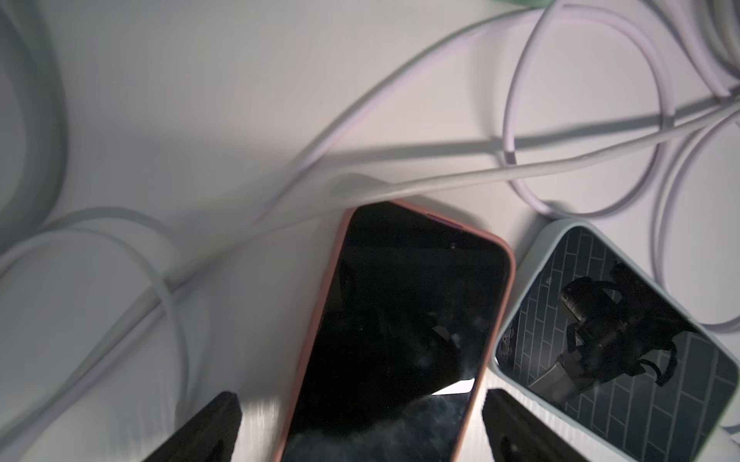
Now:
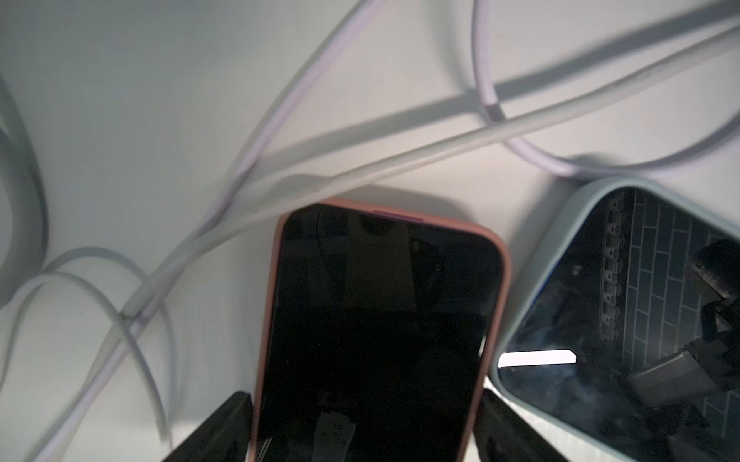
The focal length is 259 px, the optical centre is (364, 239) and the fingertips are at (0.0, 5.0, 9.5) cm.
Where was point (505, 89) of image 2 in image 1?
[517, 141]
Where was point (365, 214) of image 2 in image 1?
[419, 215]
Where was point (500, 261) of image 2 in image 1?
[509, 266]
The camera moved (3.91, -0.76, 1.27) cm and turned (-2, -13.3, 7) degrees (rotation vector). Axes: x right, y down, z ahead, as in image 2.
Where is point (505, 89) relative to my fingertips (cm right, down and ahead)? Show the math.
In image 1: (517, 141)
Lens distortion: small
With the camera's turn undone = (517, 141) rotated by (2, 13.3, -7) degrees = (599, 85)
Disparity in x = 599 - 505 = 94 px
Pixels from centre = 599 - 364 = 235 px
Depth = (focal length * move right - pixels from centre * move ahead) / disparity = (259 * 3.91 - 235 * 1.27) / 94 = (1012.69 - 298.45) / 94 = 714.24 / 94 = 7.6 cm
Right of the camera ~ 4.1 cm
Down from the camera ~ -4.1 cm
From the fingertips = (right, down, depth) - fingertips = (4.1, -4.1, 7.6) - (0.0, 5.0, 9.5) = (4.1, -9.1, -1.9) cm
Would closing now pinch that exact spot? no
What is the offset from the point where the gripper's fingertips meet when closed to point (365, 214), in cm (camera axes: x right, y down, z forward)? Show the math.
In image 1: (419, 215)
Lens distortion: small
With the camera's turn undone = (419, 215) rotated by (2, 13.3, -7) degrees = (482, 193)
Disparity in x = 482 - 365 = 117 px
Pixels from centre = 482 - 364 = 118 px
Depth = (focal length * move right - pixels from centre * move ahead) / disparity = (259 * 3.91 - 118 * 1.27) / 117 = (1012.69 - 149.86) / 117 = 862.83 / 117 = 7.4 cm
Right of the camera = (x - centre x) * depth / focal length = (365 - 364) * 7.4 / 259 = 0.0 cm
Down from the camera = (y - centre y) * depth / focal length = (214 - 239) * 7.4 / 259 = -0.7 cm
From the fingertips = (right, down, depth) - fingertips = (0.0, -0.7, 7.4) - (0.0, 5.0, 9.5) = (0.0, -5.7, -2.1) cm
Would closing now pinch that exact spot? no
